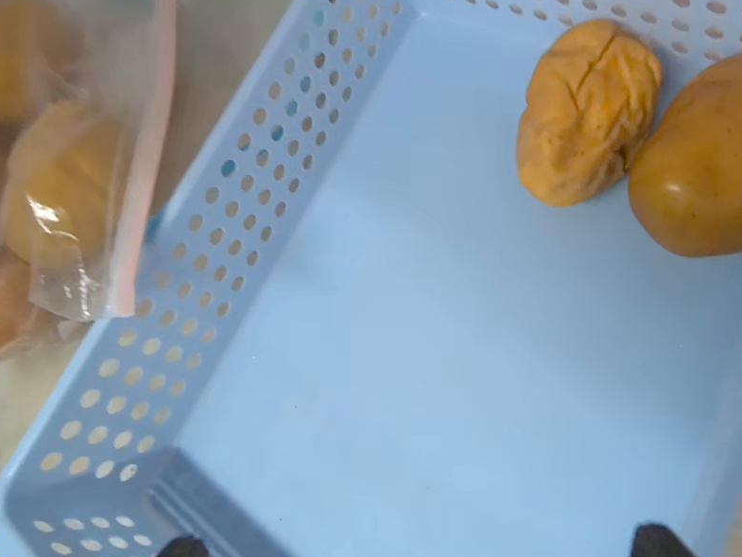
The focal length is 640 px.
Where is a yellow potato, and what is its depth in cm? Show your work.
Pixel: (595, 84)
Endpoints: (550, 204), (620, 28)
Size in the image = sqrt((620 - 550)**2 + (204 - 28)**2) = 189 px
True size ~ 8.2 cm
Depth = focal length * true size / size in the image = 640 * 8.2 / 189 = 27.8 cm
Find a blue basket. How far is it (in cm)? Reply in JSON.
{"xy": [419, 380], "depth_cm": 30.9}
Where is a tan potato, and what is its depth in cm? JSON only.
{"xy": [728, 167], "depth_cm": 24.3}
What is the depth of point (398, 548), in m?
0.282
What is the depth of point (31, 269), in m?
0.311
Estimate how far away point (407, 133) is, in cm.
36.5
